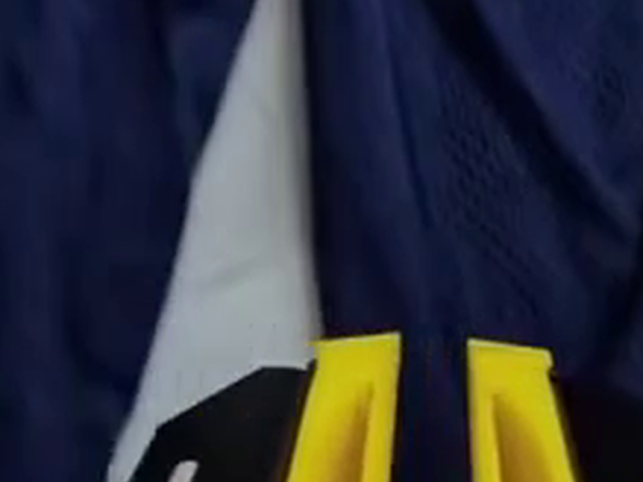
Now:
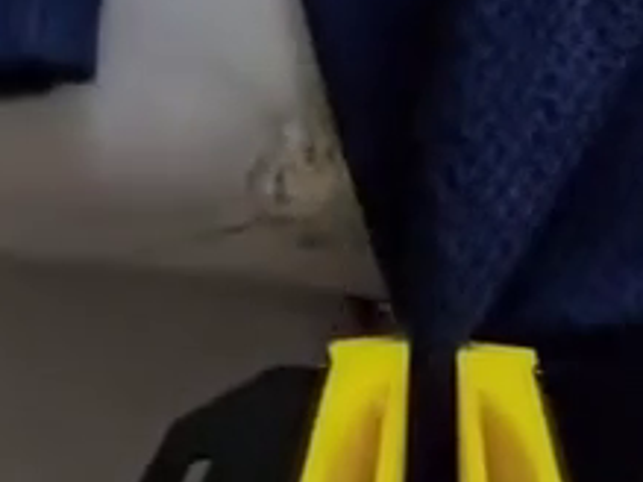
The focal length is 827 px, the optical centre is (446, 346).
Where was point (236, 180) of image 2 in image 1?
out of view
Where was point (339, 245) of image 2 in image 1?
out of view
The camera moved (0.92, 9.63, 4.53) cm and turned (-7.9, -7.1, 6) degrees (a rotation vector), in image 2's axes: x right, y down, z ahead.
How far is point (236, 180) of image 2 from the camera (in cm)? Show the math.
Match in image 1: out of view, so can't triangulate
Depth ~ 14.9 cm
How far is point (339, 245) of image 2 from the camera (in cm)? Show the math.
Match in image 1: out of view, so can't triangulate
Depth ~ 16.3 cm
